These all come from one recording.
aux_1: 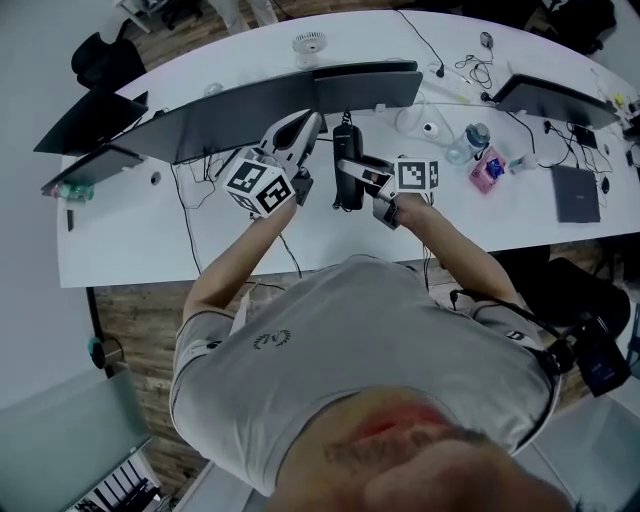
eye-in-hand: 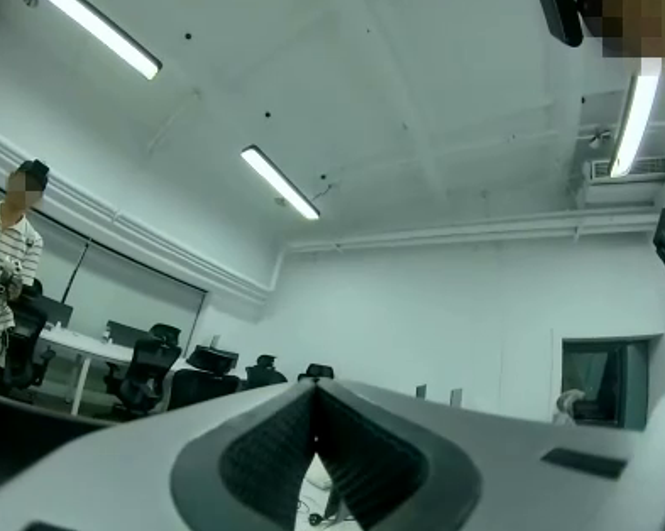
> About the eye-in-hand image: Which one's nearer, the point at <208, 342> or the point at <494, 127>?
the point at <494, 127>
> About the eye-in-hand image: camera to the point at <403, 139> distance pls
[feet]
8.3 feet
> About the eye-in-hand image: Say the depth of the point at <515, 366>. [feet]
7.5 feet
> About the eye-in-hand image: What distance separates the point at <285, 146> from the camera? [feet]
9.3 feet
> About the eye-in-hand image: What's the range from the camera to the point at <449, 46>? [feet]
5.1 feet
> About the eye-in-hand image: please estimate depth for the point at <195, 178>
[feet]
10.5 feet
